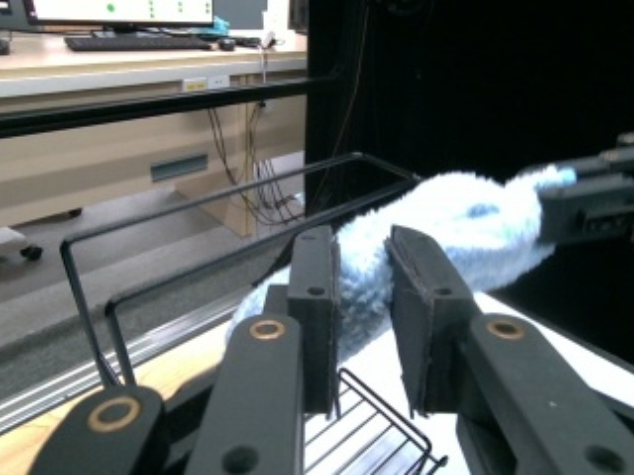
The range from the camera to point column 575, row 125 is 42 in.
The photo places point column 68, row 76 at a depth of 43 in.
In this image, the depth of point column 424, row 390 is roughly 3 in.
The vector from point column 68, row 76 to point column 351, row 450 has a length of 45 in.
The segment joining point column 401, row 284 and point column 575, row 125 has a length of 48 in.
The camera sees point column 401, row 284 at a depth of 4 in.
